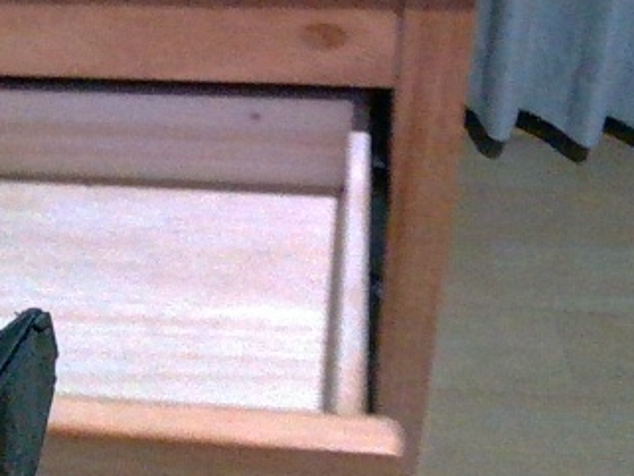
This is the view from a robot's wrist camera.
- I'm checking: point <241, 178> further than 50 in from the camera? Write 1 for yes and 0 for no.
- 0
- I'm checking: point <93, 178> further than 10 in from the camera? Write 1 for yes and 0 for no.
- 1
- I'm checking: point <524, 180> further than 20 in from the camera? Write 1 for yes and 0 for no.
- 1
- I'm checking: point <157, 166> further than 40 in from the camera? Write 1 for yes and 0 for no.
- 0
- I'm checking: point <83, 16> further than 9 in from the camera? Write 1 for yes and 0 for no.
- 1
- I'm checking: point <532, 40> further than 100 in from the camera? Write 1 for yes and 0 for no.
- 0
